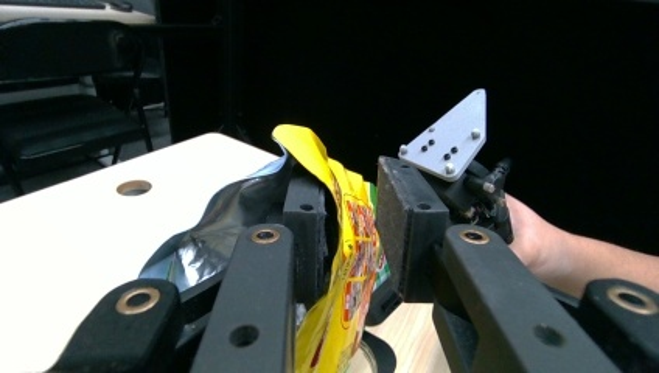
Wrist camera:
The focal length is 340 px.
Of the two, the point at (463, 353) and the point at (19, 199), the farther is the point at (19, 199).
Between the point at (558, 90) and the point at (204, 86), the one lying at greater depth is the point at (204, 86).
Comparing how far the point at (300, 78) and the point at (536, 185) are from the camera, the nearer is the point at (536, 185).
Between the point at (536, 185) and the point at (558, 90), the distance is 23.4 cm.
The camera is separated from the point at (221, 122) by 152.7 cm.
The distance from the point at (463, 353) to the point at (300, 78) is 118.6 cm.
